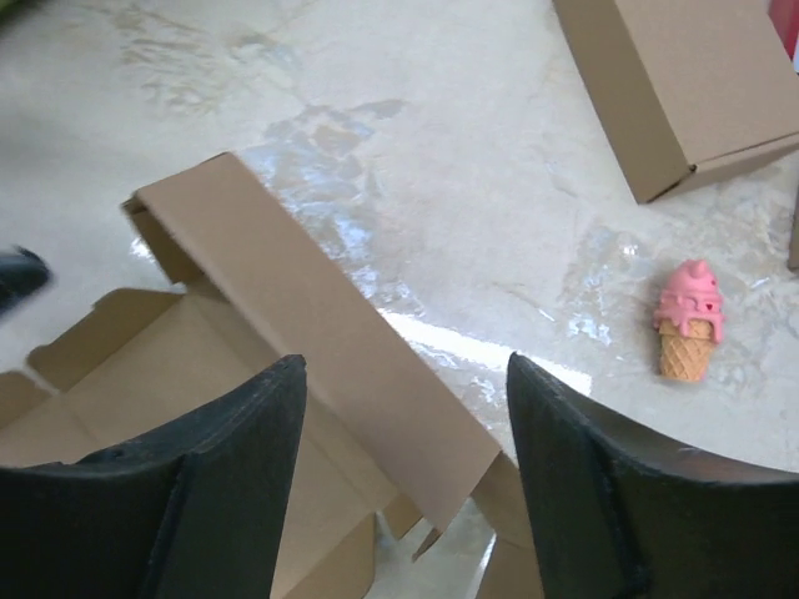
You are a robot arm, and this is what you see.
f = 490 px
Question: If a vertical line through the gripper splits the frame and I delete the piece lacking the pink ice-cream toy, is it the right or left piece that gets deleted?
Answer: left

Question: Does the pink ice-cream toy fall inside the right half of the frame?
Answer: yes

